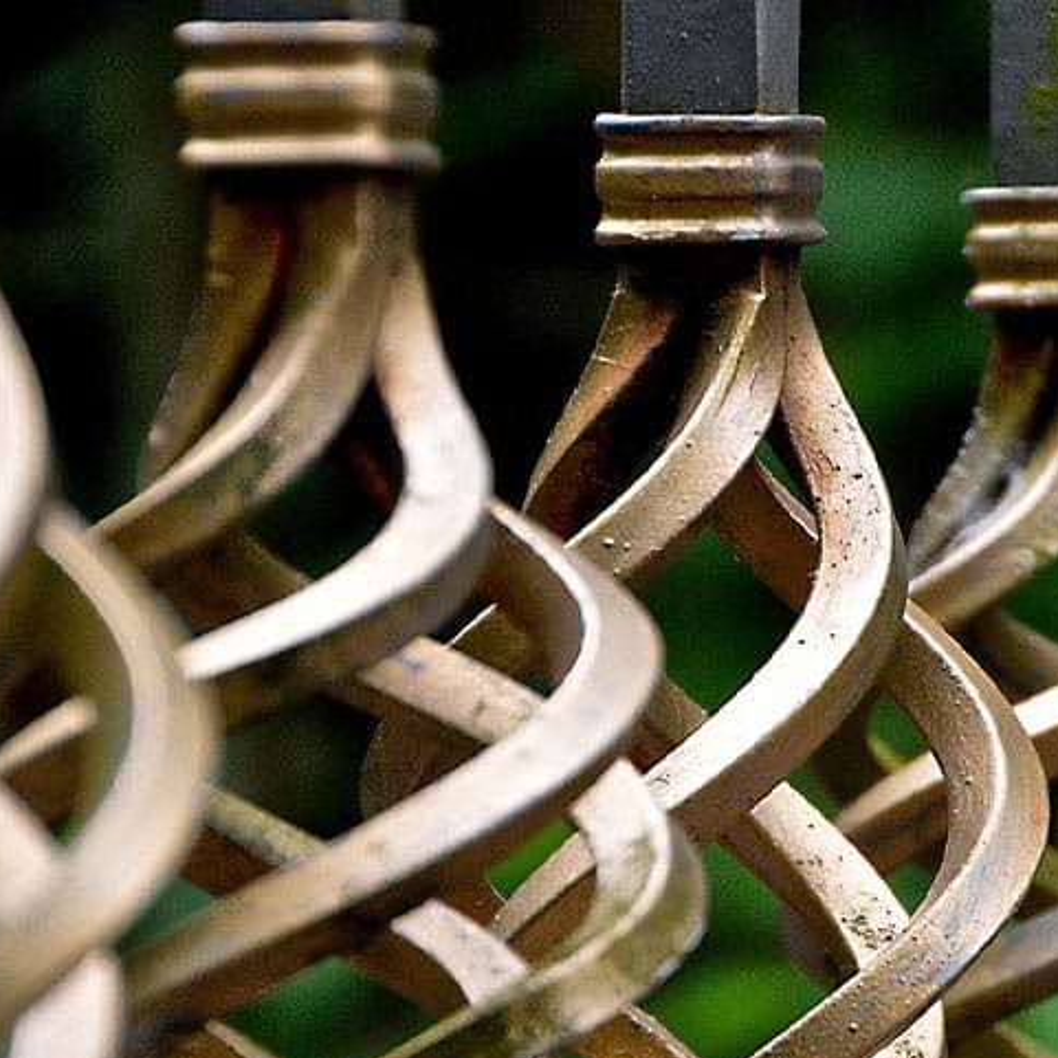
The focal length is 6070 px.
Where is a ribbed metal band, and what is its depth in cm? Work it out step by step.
Position in the image: (309, 95)
Edge pixels: (179, 93), (436, 100)
Span in the image = √((436 - 179)² + (100 - 93)²) = 257 px
Physical span ≈ 2.5 cm
Distance = focal length × physical span / span in the image = 6070 × 2.5 / 257 = 59.0 cm
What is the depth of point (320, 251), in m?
0.587
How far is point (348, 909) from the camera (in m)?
0.545
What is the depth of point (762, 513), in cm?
62.7
